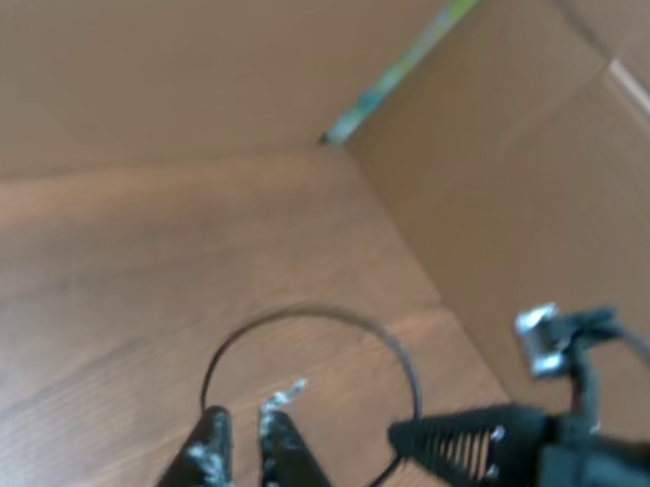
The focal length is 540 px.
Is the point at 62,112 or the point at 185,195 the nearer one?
the point at 62,112
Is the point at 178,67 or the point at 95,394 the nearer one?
the point at 95,394
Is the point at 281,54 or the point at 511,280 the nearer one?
the point at 281,54
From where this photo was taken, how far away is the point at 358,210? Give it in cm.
105.1 centimetres
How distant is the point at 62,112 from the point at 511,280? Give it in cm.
75.6 centimetres
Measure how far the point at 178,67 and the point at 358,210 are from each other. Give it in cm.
49.0 centimetres
